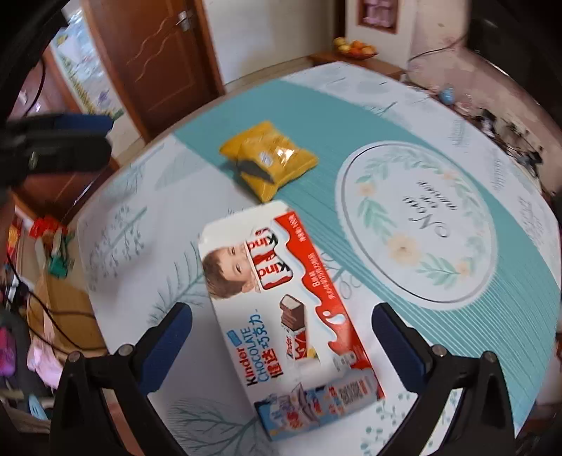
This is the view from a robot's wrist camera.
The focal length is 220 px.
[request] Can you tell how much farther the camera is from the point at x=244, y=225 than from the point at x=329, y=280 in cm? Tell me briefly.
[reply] Close to 2.9 centimetres.
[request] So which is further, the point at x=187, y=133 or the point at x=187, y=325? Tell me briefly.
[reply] The point at x=187, y=133 is deeper.
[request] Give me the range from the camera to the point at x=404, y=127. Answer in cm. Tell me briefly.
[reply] The depth is 24.7 centimetres.
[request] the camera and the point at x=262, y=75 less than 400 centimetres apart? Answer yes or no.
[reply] yes
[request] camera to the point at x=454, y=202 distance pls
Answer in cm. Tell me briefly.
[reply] Roughly 18.5 centimetres from the viewpoint.
